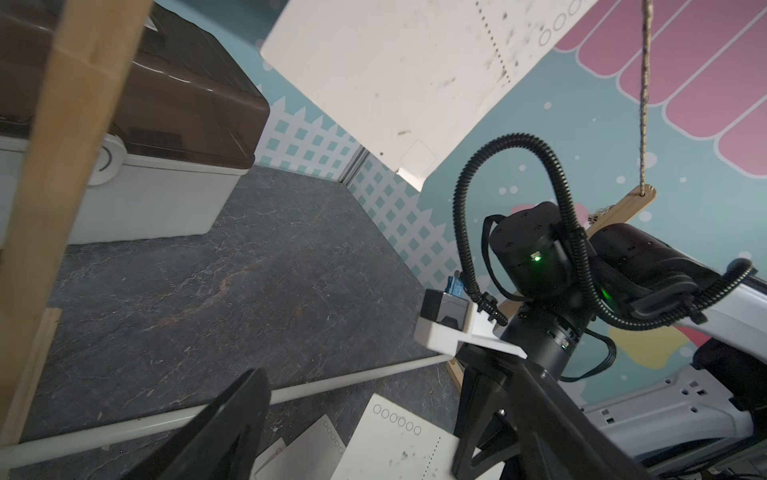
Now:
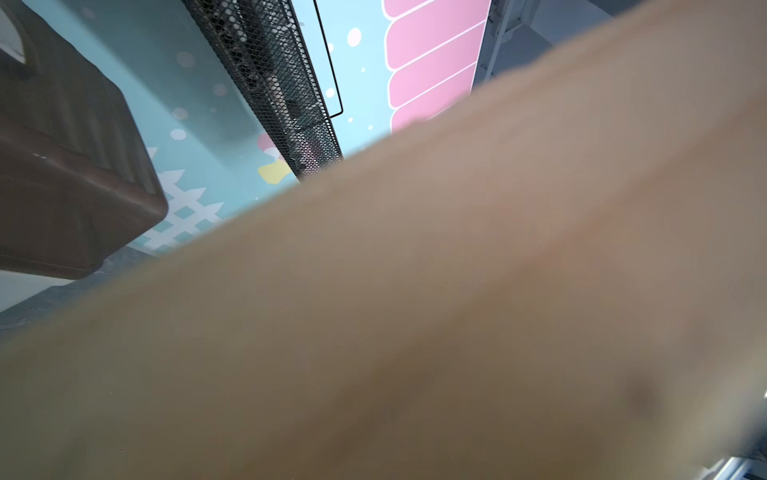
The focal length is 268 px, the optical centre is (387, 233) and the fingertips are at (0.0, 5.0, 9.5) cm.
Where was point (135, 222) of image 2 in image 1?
[255, 119]
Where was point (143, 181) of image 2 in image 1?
[250, 89]
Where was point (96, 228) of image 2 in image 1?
[237, 128]
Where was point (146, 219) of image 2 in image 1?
[260, 116]
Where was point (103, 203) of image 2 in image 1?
[231, 107]
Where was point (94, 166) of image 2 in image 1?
[219, 84]
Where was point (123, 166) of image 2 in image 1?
[236, 82]
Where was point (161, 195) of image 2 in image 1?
[262, 97]
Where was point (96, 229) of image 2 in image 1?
[237, 128]
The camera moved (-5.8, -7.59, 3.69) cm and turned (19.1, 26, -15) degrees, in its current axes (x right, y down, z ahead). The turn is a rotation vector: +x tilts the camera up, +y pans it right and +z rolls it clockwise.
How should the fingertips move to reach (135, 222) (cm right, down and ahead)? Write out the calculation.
Same point in image 1: (255, 119)
Lens distortion: small, but non-square pixels can throw off triangulation
Depth ≈ 21.9 cm
Right of the camera = (x − centre x) × depth ÷ focal length = (135 − 387) × 21.9 ÷ 268 = -20.6 cm
Down from the camera = (y − centre y) × depth ÷ focal length = (222 − 233) × 21.9 ÷ 268 = -0.9 cm
Offset = (right, down, depth) − fingertips = (-20.6, -0.9, 21.9) − (0.0, 5.0, 9.5) = (-20.6, -5.9, 12.4) cm
Between the fingers? no
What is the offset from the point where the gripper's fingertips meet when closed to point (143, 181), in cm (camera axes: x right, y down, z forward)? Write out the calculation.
Same point in image 1: (250, 89)
Lens distortion: small, but non-square pixels can throw off triangulation
Depth ≈ 22.7 cm
Right of the camera ≈ -20.8 cm
Down from the camera ≈ -4.1 cm
Offset = (right, down, depth) − fingertips = (-20.8, -4.1, 22.7) − (0.0, 5.0, 9.5) = (-20.8, -9.1, 13.2) cm
Between the fingers? no
